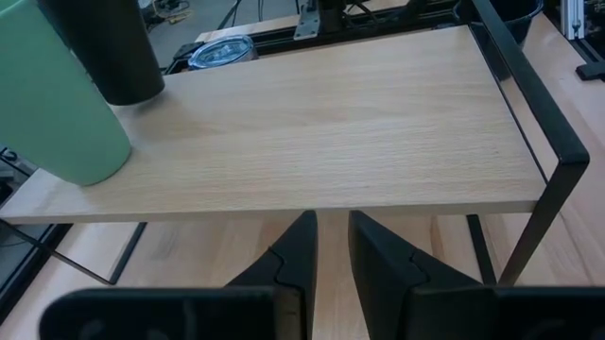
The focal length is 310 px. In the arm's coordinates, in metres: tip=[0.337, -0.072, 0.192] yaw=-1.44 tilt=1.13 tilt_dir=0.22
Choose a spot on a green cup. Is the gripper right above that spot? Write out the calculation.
Green cup: at (57, 105)
Where the gripper would land: (348, 289)
Error right in the picture ≈ -0.176 m
Error up in the picture ≈ 0.110 m
Picture right, in the arm's axes = (cos(yaw), sin(yaw)) = (cos(-1.44), sin(-1.44)) = (0.130, -0.991)
Picture up, in the arm's axes = (-sin(yaw), cos(yaw)) = (0.991, 0.130)
Move = error right * picture right + error up * picture up = -0.176 * (0.130, -0.991) + 0.110 * (0.991, 0.130) = (0.086, 0.189) m
Target = tip + move = (0.337, -0.072) + (0.086, 0.189) = (0.423, 0.117) m
Length of the move = sqrt(0.086^2 + 0.189^2) = 0.208 m
Lined up (within 0.02 m)? 0.208 >= 0.02, so no
